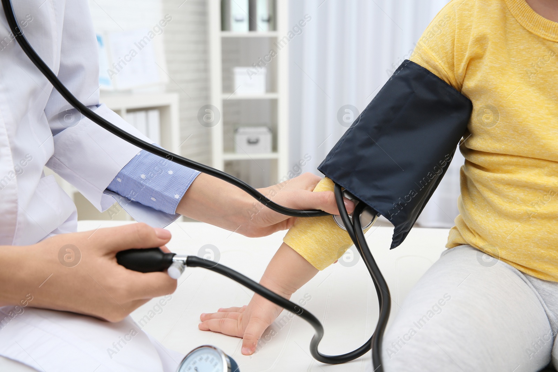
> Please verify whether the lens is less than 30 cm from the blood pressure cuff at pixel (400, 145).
No
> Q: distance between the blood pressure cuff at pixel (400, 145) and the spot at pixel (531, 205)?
The vector from the blood pressure cuff at pixel (400, 145) to the spot at pixel (531, 205) has a length of 13.1 cm.
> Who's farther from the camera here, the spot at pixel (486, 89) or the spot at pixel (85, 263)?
Depth comparison of the spot at pixel (486, 89) and the spot at pixel (85, 263): the farther is the spot at pixel (486, 89).
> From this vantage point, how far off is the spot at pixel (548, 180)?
Seen from the camera, the spot at pixel (548, 180) lies at a depth of 56.8 cm.
